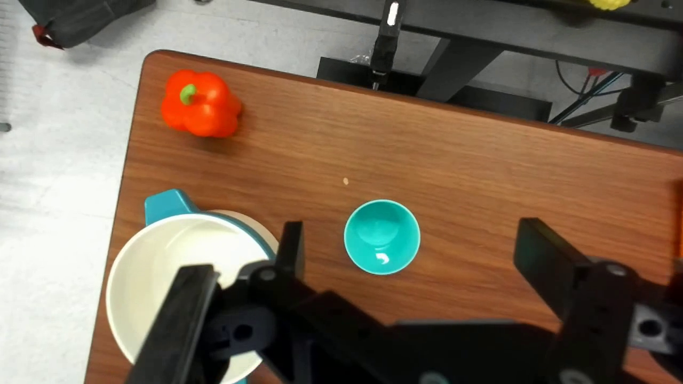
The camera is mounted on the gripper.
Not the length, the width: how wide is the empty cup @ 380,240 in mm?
Around 58 millimeters, I'd say.
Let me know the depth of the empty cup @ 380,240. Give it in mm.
Looks like 320 millimeters.
